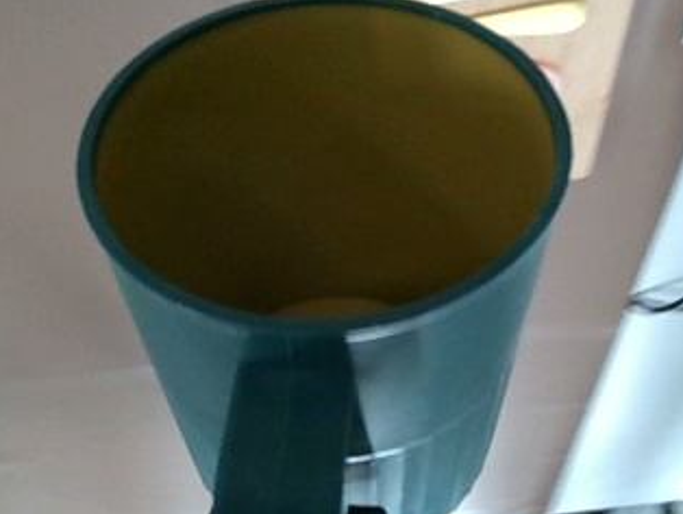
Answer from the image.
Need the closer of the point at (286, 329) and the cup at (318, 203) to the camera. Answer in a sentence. Comparing the point at (286, 329) and the cup at (318, 203), the smaller distance from the camera belongs to the point at (286, 329).
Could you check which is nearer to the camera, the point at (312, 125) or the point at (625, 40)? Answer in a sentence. In the comparison between the point at (312, 125) and the point at (625, 40), the closer to the camera is the point at (312, 125).
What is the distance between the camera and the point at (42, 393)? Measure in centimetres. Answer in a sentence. The point at (42, 393) has a depth from the camera of 96.9 centimeters.
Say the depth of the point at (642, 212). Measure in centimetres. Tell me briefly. The point at (642, 212) sits 76.4 centimeters from the camera.
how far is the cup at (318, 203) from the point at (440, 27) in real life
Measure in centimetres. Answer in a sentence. Measured point to point, the point at (440, 27) and the cup at (318, 203) are 5.5 centimeters apart.
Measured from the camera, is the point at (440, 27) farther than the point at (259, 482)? yes
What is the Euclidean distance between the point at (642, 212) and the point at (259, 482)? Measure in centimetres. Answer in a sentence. The Euclidean distance from the point at (642, 212) to the point at (259, 482) measures 71.1 centimeters.
